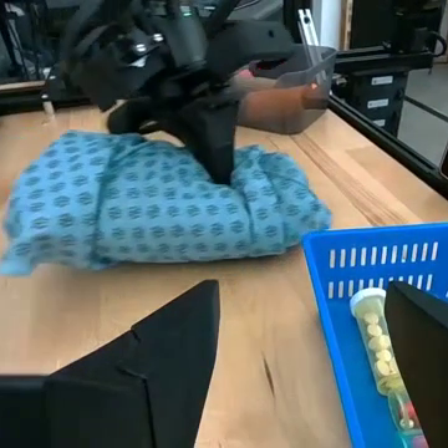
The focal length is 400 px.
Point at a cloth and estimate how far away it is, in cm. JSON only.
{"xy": [118, 200], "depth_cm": 28.9}
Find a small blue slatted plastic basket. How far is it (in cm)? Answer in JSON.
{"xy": [437, 256], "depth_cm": 29.3}
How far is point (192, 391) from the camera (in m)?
0.08
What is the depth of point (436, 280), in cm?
30.3
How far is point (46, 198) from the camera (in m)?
0.28
